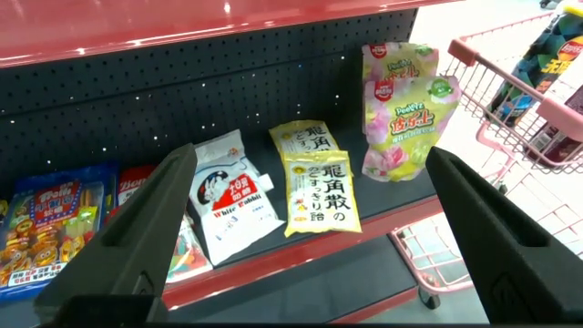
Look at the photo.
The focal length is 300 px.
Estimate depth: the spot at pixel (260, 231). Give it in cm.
Somewhere near 50.4 cm.

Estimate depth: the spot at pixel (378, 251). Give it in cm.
Somewhere near 89.9 cm.

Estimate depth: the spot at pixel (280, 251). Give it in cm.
Somewhere near 50.1 cm.

